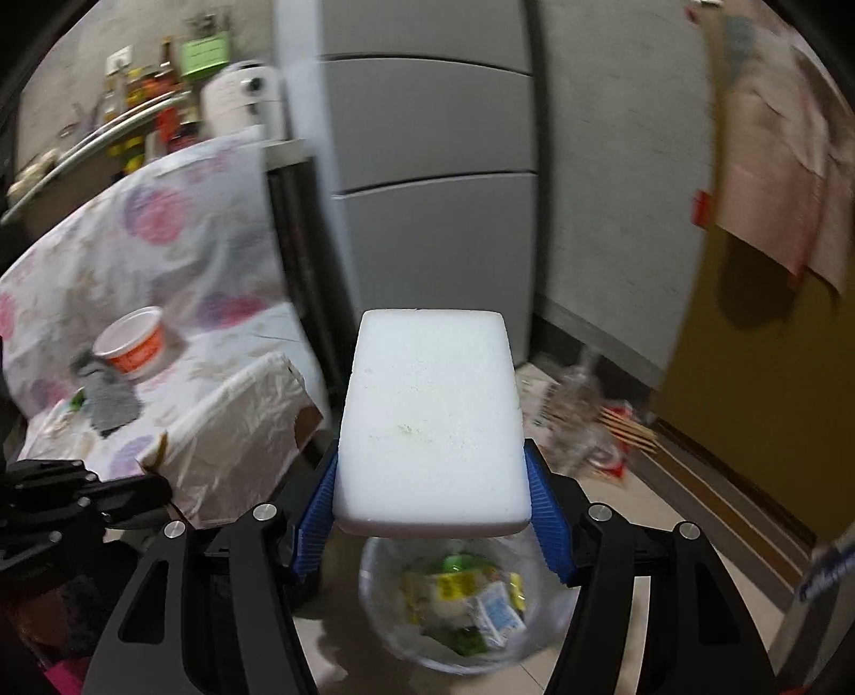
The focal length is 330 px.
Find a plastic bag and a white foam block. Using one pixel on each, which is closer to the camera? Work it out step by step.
Plastic bag: at (550, 604), depth ≈ 32.6 cm
White foam block: at (432, 459), depth ≈ 10.5 cm
Comparison: 10.5 < 32.6
Closer: white foam block
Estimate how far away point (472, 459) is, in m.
0.104
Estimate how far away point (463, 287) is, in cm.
74.8
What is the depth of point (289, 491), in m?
0.084
